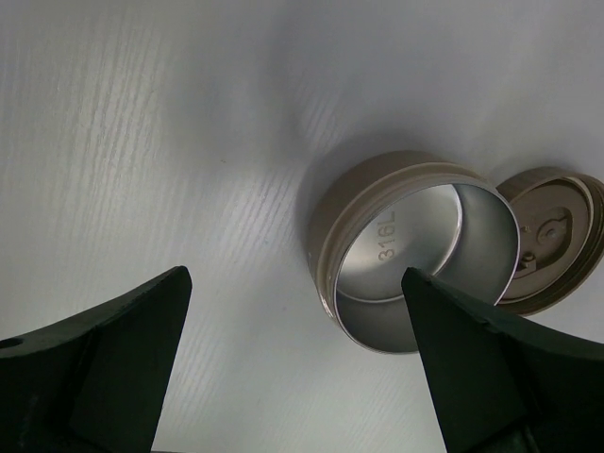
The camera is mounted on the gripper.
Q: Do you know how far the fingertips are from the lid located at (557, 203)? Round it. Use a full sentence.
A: Measured at the fingertips, my distance to the lid located at (557, 203) is 21 cm.
